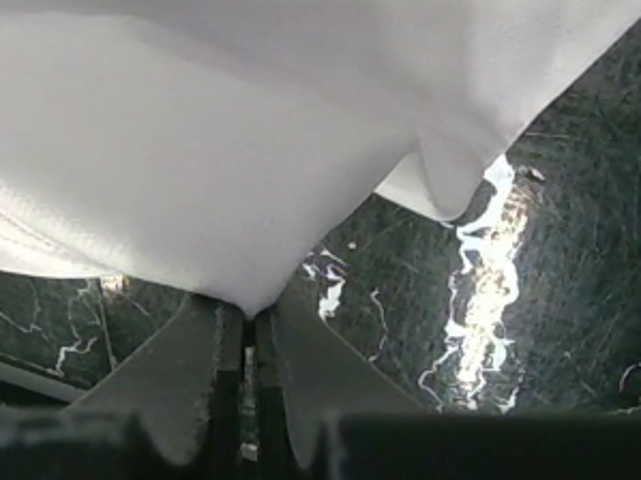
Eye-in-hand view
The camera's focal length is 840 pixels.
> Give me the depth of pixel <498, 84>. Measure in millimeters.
196 millimeters from the camera.
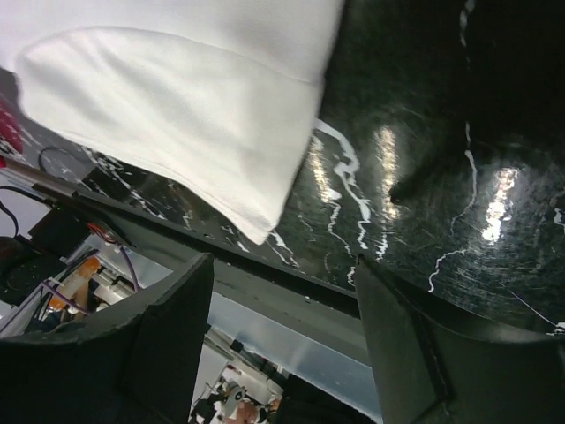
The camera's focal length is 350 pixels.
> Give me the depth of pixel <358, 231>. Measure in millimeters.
168 millimeters from the camera.
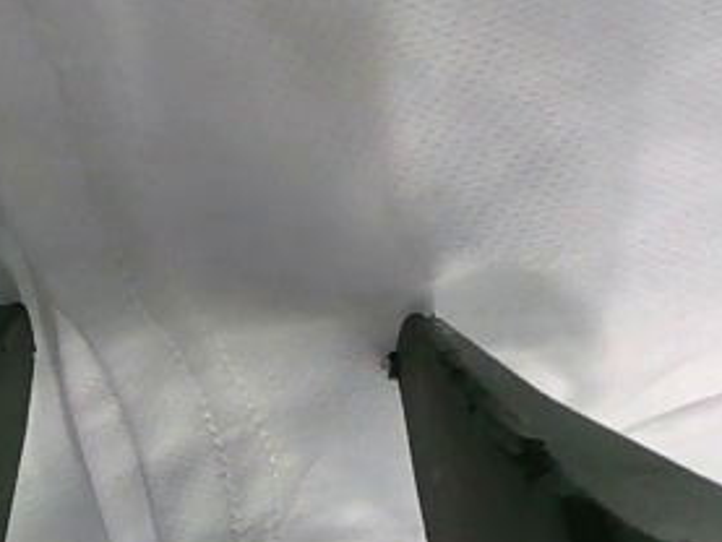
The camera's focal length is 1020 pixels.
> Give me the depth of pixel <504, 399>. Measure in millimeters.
111 millimeters from the camera.
